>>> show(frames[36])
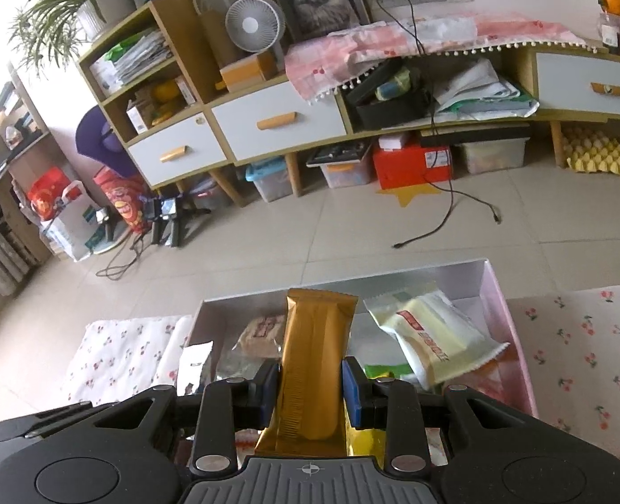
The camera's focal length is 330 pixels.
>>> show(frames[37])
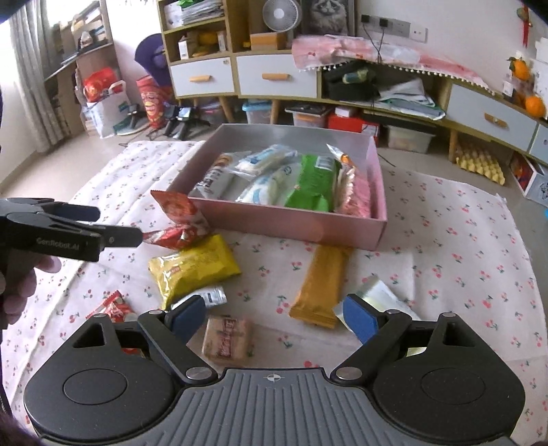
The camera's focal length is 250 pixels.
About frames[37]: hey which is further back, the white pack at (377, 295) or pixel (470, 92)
pixel (470, 92)
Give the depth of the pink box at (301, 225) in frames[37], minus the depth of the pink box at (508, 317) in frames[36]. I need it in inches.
2.8
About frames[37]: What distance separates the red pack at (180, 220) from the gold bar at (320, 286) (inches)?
6.4
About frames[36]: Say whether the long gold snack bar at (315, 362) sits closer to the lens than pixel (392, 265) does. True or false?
True.
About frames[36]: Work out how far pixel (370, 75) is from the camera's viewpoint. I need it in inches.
29.5
